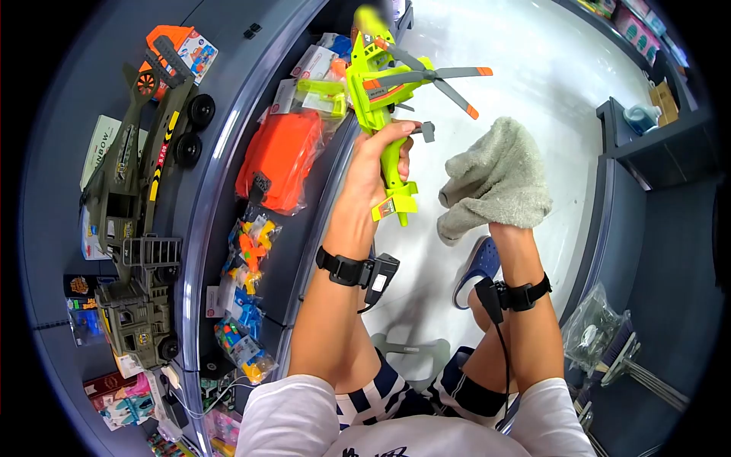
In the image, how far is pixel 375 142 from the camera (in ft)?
0.803

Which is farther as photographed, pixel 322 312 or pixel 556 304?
pixel 556 304

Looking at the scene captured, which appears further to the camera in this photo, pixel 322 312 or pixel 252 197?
pixel 252 197

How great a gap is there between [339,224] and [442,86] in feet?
0.654

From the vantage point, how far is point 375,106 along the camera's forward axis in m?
0.234

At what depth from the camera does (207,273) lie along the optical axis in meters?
0.734

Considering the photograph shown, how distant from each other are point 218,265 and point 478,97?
133.7 centimetres

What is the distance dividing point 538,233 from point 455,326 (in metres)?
0.553

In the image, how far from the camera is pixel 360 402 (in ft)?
1.210

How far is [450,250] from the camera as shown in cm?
87.9

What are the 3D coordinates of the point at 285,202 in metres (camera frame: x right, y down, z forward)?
(-0.297, -0.104, 0.733)

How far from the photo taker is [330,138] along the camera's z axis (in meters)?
0.732

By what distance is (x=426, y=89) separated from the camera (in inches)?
33.01

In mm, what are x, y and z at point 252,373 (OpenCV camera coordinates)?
(-497, 564, 724)

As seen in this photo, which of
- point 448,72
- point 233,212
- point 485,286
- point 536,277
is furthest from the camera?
point 233,212

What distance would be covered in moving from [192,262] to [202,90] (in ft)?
1.283

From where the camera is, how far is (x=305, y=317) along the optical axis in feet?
0.981

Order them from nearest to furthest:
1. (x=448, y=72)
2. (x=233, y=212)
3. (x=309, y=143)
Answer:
1. (x=448, y=72)
2. (x=309, y=143)
3. (x=233, y=212)

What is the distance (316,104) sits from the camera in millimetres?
709

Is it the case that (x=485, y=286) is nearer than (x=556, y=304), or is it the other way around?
(x=485, y=286)

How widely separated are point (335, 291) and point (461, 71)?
29.1 cm

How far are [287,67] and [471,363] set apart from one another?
1.127m

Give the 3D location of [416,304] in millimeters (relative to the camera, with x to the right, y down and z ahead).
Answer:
(165, 280, 888)
